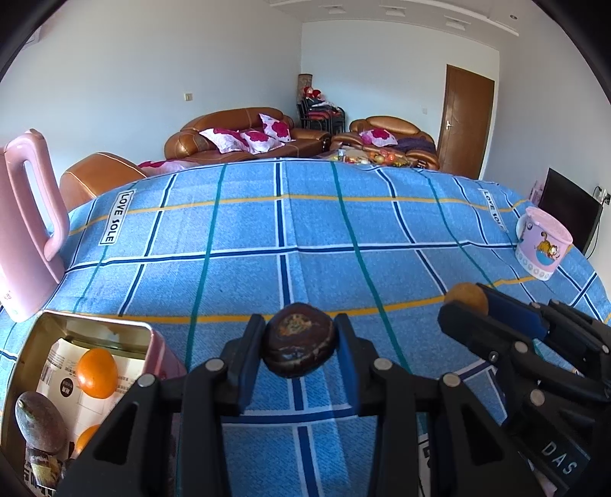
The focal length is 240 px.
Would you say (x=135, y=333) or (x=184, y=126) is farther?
(x=184, y=126)

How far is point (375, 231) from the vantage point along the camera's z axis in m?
0.262

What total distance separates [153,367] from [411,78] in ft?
14.495

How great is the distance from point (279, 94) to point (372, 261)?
3973 millimetres

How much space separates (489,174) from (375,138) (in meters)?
2.219

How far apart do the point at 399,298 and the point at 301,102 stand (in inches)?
160.14

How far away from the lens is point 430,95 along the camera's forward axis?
264.7cm

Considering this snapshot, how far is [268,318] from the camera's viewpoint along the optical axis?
0.179 m

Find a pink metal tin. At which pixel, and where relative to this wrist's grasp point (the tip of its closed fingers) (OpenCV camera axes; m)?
(154, 335), offset (-0.081, 0.007, -0.022)

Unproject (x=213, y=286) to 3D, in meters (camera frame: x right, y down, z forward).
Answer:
(-0.077, 0.023, 0.201)

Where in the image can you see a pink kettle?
[27, 229]

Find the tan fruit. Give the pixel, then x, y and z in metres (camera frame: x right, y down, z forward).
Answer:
(465, 296), at (0.085, 0.018, 0.096)

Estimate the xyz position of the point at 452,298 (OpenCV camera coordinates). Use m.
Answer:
(0.079, 0.019, 0.100)

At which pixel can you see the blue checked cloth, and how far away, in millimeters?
(305, 236), 248 millimeters

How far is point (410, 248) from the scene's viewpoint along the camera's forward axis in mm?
248

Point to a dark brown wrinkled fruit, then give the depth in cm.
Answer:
(300,343), 9.8 cm

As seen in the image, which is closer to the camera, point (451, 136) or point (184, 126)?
point (184, 126)

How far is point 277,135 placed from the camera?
2.564 metres

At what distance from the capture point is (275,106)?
10.280 feet

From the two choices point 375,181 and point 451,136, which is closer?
point 375,181

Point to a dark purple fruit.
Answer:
(40, 421)

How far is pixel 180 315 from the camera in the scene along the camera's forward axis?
0.570ft

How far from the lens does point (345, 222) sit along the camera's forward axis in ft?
0.870
